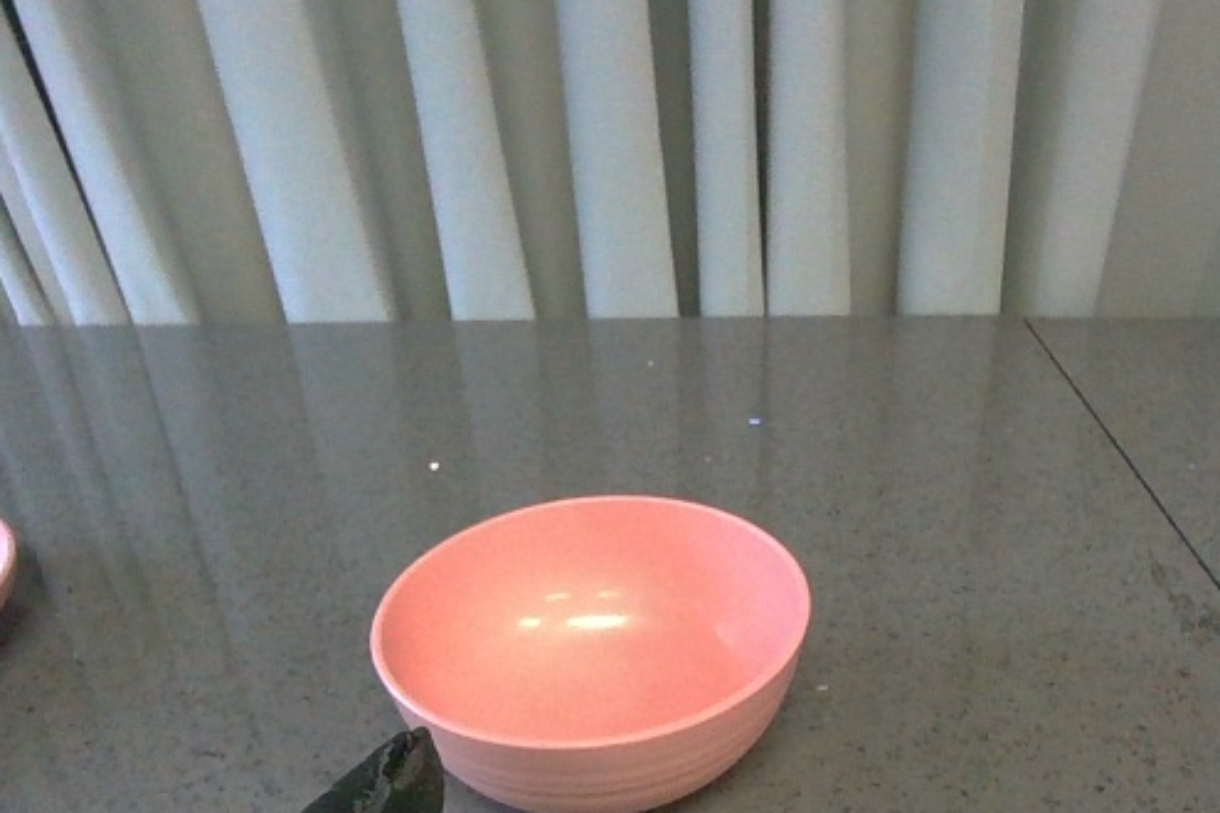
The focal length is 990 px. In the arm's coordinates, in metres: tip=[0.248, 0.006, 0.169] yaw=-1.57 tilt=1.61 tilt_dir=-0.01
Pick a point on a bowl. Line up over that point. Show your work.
Bowl: pixel (592, 651)
Spot straight below the gripper: below the image
Gap right in the image ≈ -0.063 m
Gap up in the image ≈ 0.223 m
Image right, in the arm's axes = (cos(yaw), sin(yaw)) = (cos(-1.57), sin(-1.57)) = (0.001, -1.000)
Image up, in the arm's axes = (-sin(yaw), cos(yaw)) = (1.000, 0.001)
Move = gap right * image right + gap up * image up = -0.063 * (0.001, -1.000) + 0.223 * (1.000, 0.001) = (0.223, 0.063) m
New position = tip + move = (0.248, 0.006) + (0.223, 0.063) = (0.471, 0.069) m
Distance to move = sqrt(0.223^2 + 0.063^2) = 0.232 m
Lined up before the move (within 0.02 m)? 0.232 >= 0.02, so no
